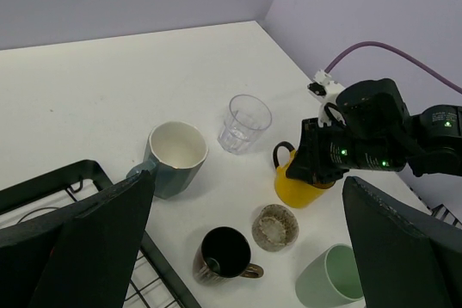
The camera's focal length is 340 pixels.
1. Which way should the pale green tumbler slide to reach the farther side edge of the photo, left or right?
left
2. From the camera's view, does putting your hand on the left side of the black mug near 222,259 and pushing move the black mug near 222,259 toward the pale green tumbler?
yes
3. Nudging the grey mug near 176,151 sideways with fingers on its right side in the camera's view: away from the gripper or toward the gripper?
away from the gripper
